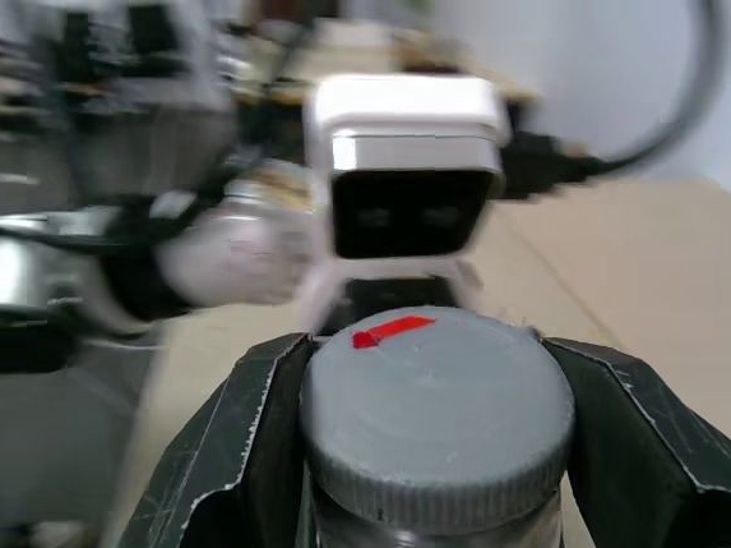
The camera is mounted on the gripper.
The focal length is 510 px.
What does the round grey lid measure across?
approx. 4.2 cm

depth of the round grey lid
approx. 7.6 cm

